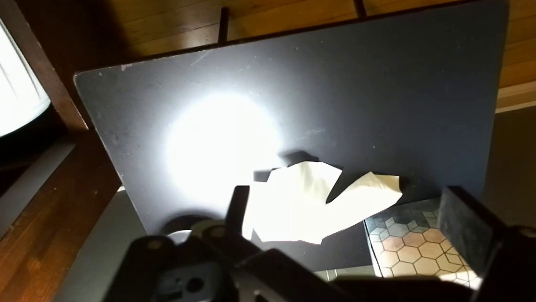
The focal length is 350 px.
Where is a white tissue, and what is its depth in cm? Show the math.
Pixel: (290, 215)
Edge pixels: (320, 243), (324, 163)
Apparent size = √((324 - 320)² + (243 - 163)²) = 80 px
Real size ≈ 11.1 cm
Depth = focal length × real size / apparent size = 350 × 11.1 / 80 = 48.6 cm
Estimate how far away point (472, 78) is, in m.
0.393
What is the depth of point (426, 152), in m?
0.444
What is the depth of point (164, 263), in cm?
9.9
